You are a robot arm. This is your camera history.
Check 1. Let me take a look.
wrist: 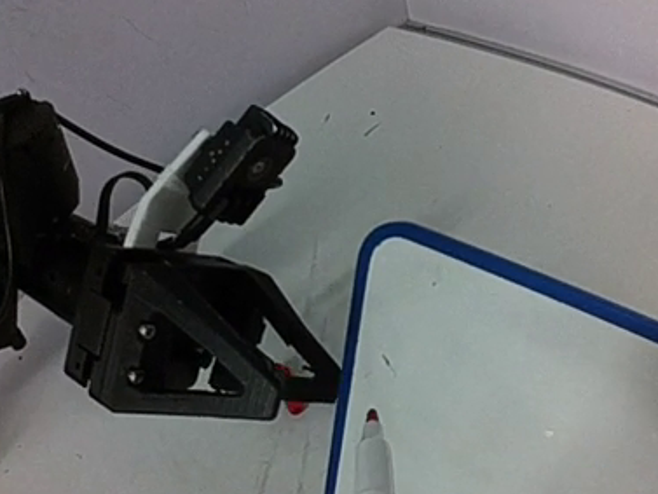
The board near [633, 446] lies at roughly 170 millimetres from the camera.
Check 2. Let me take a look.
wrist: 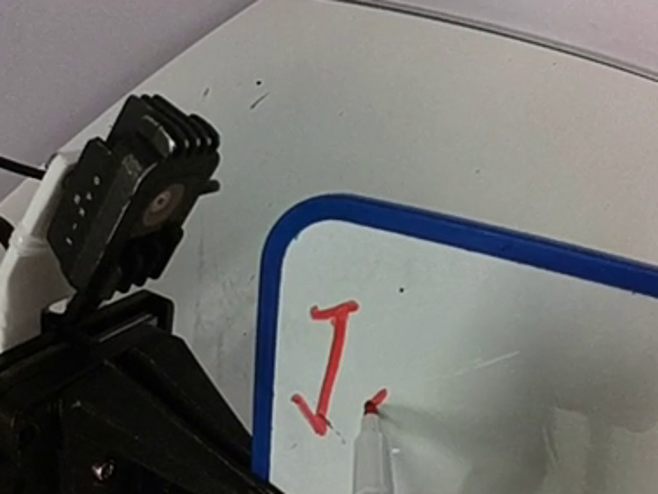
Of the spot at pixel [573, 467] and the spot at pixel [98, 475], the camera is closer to the spot at pixel [573, 467].
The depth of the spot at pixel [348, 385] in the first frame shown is 253 millimetres.
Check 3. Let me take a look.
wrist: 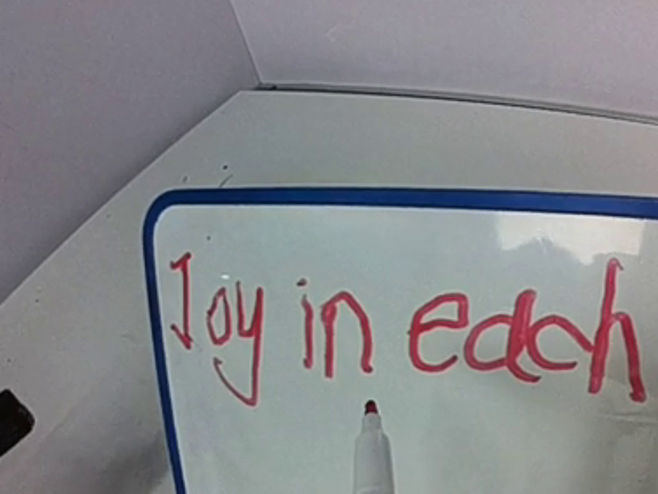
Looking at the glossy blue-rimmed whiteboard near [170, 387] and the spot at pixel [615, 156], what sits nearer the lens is the glossy blue-rimmed whiteboard near [170, 387].
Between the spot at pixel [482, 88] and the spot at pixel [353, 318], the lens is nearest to the spot at pixel [353, 318].
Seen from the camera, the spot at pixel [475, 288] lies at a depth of 167 millimetres.
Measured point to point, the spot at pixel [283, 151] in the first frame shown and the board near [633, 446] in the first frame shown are 200 millimetres apart.
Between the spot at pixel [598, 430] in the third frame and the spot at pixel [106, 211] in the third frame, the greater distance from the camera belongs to the spot at pixel [106, 211] in the third frame.
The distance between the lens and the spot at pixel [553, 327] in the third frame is 157 millimetres.
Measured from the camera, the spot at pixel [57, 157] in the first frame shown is 275 millimetres away.
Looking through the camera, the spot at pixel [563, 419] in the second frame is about 117 millimetres away.
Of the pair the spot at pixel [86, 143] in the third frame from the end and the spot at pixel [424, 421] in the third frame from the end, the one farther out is the spot at pixel [86, 143] in the third frame from the end.
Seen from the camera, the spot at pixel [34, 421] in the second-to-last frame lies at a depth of 147 millimetres.
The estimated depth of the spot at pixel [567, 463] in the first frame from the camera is 186 millimetres.
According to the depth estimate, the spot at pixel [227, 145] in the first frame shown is 271 millimetres from the camera.
